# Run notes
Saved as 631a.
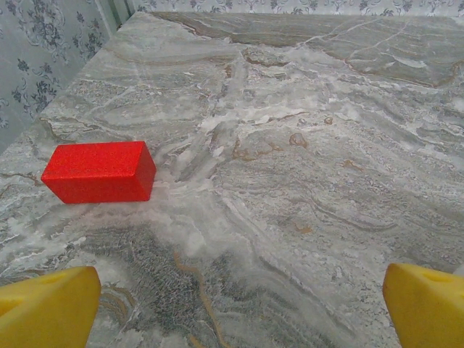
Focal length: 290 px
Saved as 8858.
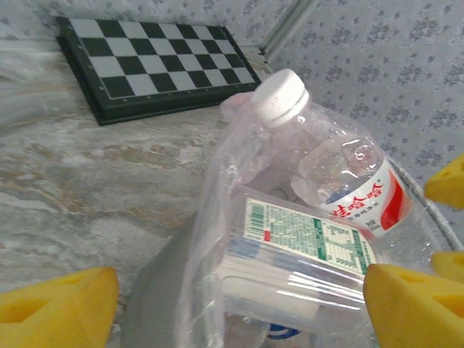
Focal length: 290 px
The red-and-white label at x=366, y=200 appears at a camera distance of 173 millimetres.
